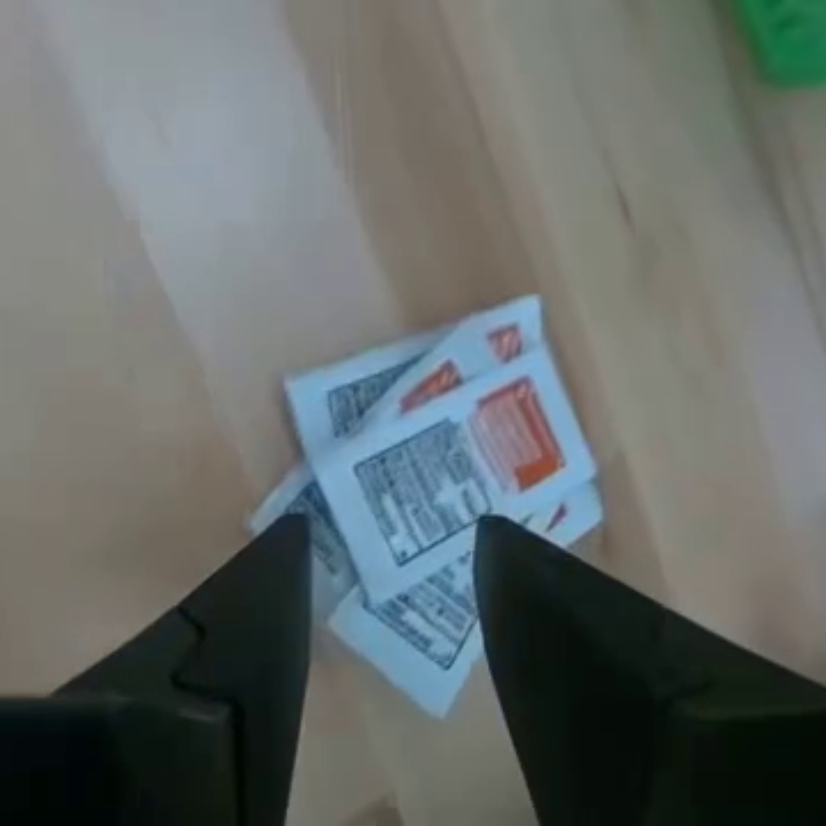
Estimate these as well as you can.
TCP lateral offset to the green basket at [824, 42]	right: 0.11 m
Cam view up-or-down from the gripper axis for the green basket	up
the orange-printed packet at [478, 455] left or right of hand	right
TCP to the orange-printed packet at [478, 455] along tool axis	0.06 m
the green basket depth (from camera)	0.18 m
